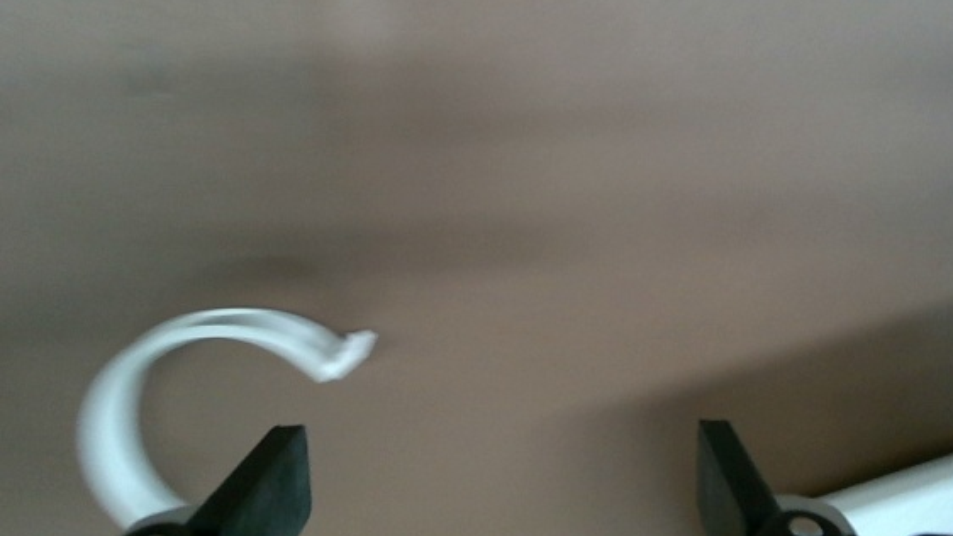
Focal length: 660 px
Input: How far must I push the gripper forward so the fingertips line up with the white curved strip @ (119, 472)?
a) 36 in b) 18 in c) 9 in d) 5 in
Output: c
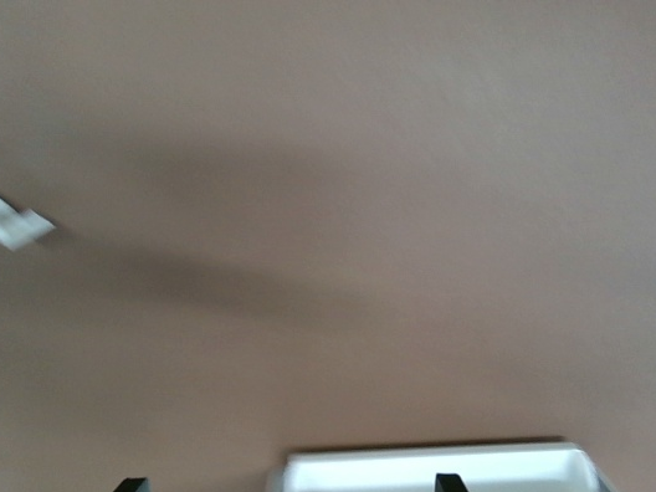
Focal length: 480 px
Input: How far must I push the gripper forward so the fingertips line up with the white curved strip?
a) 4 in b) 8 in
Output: b
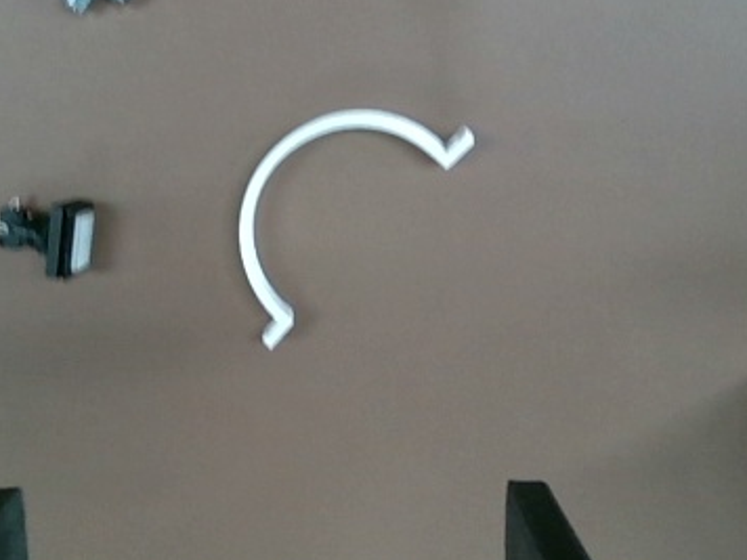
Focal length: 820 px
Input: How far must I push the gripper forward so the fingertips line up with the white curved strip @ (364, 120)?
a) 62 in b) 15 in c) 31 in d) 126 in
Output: b
